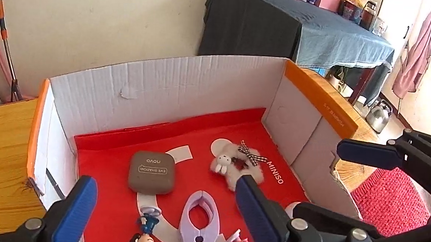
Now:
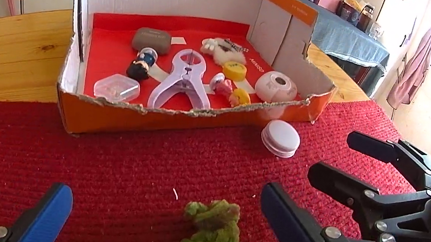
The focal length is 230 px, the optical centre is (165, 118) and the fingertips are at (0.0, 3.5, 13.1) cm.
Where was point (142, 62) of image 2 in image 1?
[146, 240]
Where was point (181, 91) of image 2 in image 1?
out of view
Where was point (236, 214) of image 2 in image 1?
out of view
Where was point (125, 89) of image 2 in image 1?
out of view
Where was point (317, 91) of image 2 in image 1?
[341, 211]
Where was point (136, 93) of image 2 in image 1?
out of view
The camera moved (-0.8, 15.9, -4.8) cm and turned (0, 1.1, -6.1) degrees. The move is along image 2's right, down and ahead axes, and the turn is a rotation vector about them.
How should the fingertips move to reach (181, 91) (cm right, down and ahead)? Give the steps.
In image 1: out of view, so can't triangulate
Estimated depth ≈ 22.1 cm
Right of the camera = (x - centre x) · depth / focal length = (181 - 165) · 22.1 / 230 = 1.5 cm
Down from the camera = (y - centre y) · depth / focal length = (91 - 118) · 22.1 / 230 = -2.6 cm
From the fingertips = (right, down, depth) - fingertips = (1.5, -2.6, 22.1) - (0.0, 3.5, 13.1) = (1.5, -6.1, 9.0) cm
Between the fingers? no
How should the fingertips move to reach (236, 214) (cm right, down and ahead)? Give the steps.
In image 1: out of view, so can't triangulate
Estimated depth ≈ 12.2 cm
Right of the camera ≈ 4.2 cm
Down from the camera ≈ 5.6 cm
From the fingertips = (right, down, depth) - fingertips = (4.2, 5.6, 12.2) - (0.0, 3.5, 13.1) = (4.2, 2.1, -0.9) cm
Between the fingers? maybe
